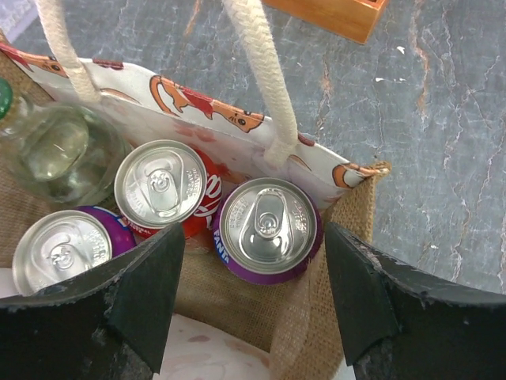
How far ahead along the tool axis is the red beverage can at (x=168, y=184) from the TCP? 0.036 m
In this wrist-cam shot, is the green-capped bottle at (x=64, y=153) on the left or the right side of the fingers? left
gap between jaw tips and the purple can at (x=267, y=229)? 0.022 m
Along the approach axis only, how far from the fingertips to the green-capped bottle at (x=64, y=153)? 0.044 m
lateral delta fingertips to the red beverage can at (x=168, y=184) 0.049 m to the left
